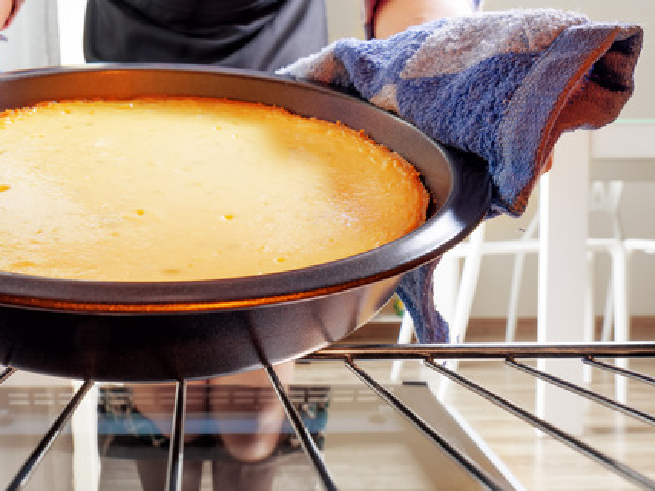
the blue kitchen towel at x=488, y=98 camera depth = 45 cm.
the golden brown crust observed depth = 46 cm.
